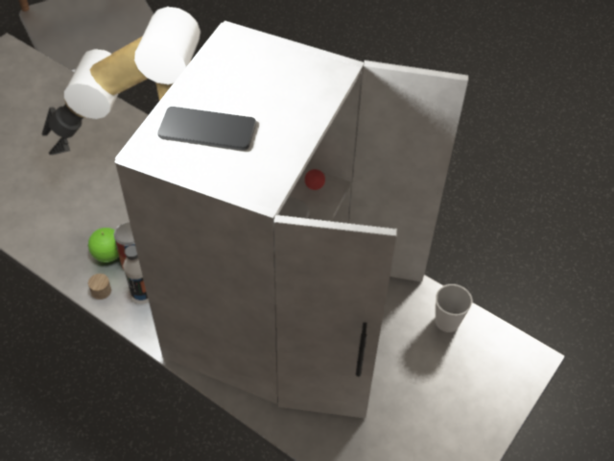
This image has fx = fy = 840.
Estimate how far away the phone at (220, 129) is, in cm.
140.6
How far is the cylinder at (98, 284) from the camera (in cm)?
191.5
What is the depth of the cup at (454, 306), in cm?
188.1
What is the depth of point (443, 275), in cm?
291.3
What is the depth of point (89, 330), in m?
2.750
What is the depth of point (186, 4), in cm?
381.2
